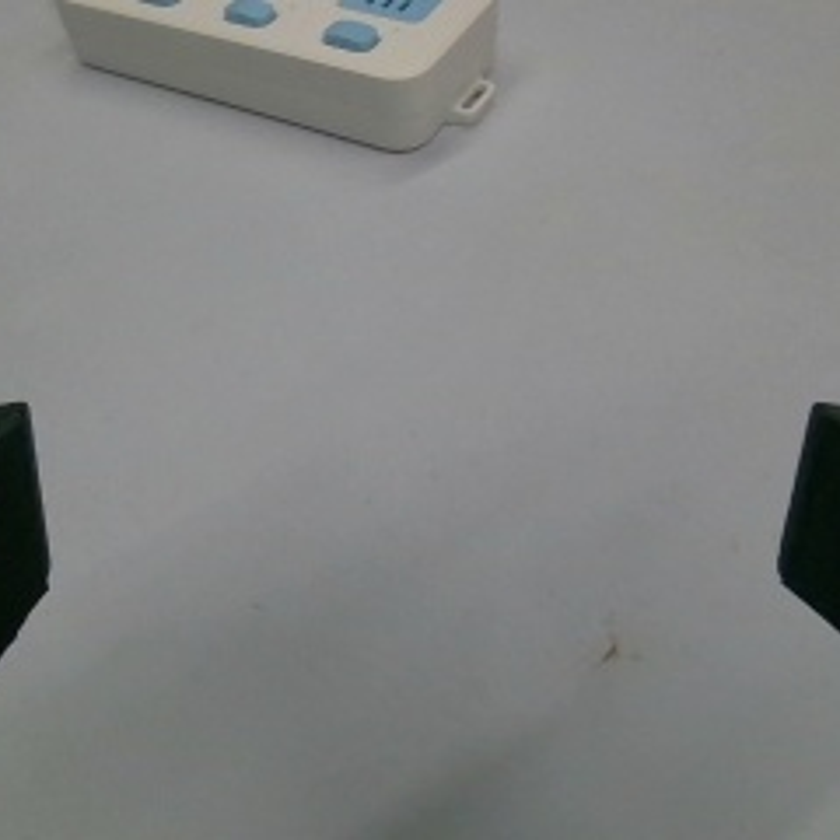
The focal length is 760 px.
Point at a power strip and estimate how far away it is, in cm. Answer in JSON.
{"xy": [365, 68], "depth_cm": 24.0}
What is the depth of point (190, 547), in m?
0.183
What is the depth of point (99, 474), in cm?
19.7
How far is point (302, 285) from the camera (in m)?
0.228
